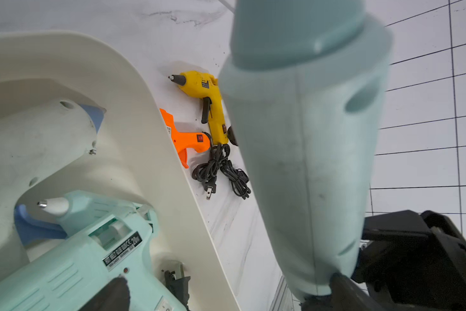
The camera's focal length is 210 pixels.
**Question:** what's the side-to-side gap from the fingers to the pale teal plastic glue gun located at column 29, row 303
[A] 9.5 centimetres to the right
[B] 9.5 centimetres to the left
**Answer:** B

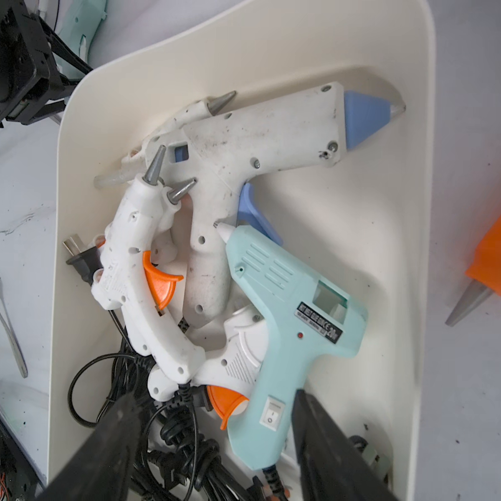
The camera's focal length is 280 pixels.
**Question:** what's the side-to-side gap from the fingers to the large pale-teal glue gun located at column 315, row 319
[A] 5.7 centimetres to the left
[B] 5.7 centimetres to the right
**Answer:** B

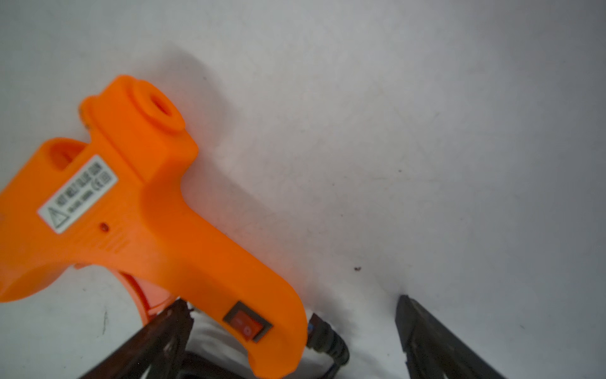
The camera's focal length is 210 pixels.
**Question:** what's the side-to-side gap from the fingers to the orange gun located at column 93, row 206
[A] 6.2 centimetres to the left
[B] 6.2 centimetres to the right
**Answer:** A

